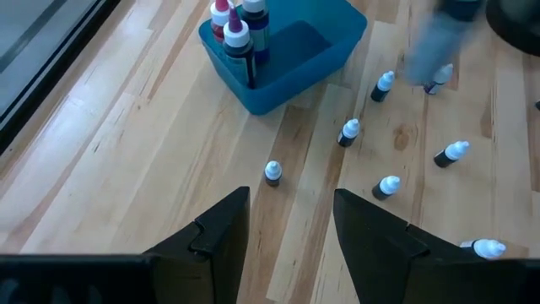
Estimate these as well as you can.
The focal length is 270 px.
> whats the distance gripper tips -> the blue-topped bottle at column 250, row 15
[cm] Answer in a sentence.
Distance is 28.6 centimeters.
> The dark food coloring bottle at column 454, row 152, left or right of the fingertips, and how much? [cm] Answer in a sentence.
It's 19.3 centimeters to the right.
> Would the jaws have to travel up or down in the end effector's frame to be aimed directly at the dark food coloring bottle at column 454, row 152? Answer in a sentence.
It's down in the gripper's frame.
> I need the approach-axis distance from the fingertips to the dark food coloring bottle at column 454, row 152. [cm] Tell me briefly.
About 19.0 centimeters.
